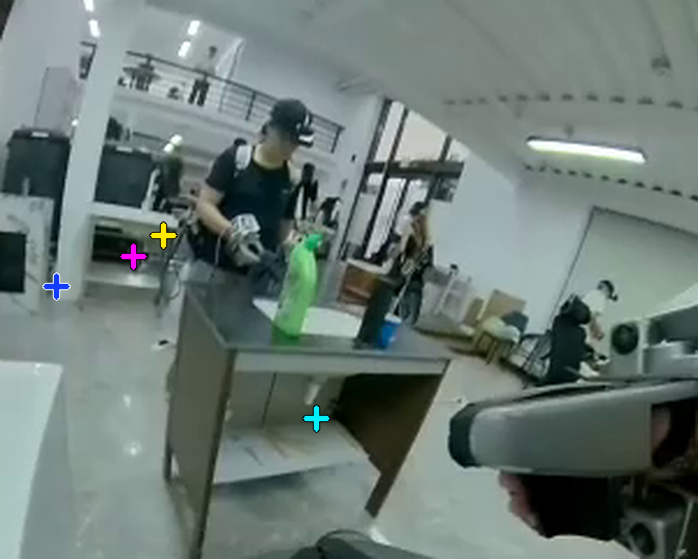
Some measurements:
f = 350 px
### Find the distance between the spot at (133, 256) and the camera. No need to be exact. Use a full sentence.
As far as I can tell, the spot at (133, 256) is 9ft from the camera.

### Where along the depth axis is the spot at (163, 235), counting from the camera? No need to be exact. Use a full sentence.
From the lens, the spot at (163, 235) is about 9ft away.

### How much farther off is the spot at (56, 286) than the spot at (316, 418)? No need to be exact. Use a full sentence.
Along the optical axis, the spot at (56, 286) is offset behind the spot at (316, 418) by 3ft.

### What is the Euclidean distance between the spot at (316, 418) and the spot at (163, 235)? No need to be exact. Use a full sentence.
The estimated distance from the spot at (163, 235) to the spot at (316, 418) is 7ft.

